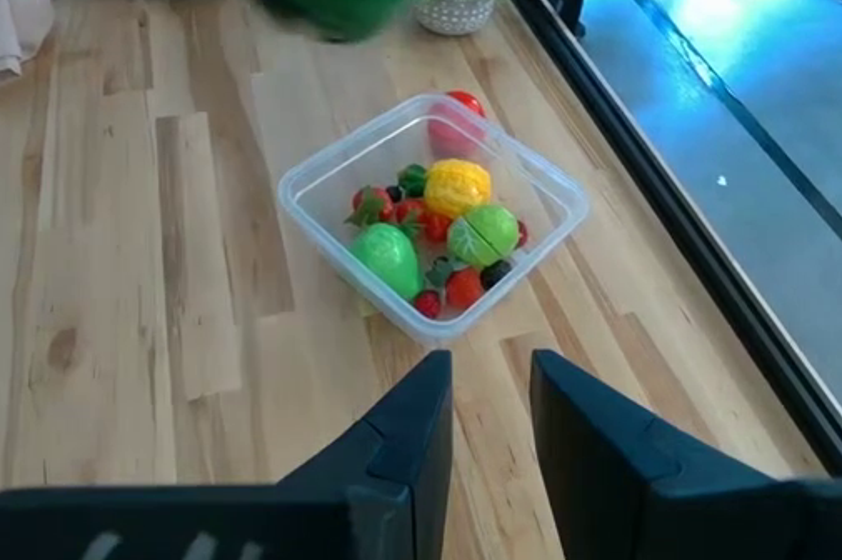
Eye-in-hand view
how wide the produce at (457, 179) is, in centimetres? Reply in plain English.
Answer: Width-wise, the produce at (457, 179) comes in at 5.0 centimetres.
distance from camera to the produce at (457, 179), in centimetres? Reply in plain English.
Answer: The estimated depth of the produce at (457, 179) from the camera is 41.5 centimetres.
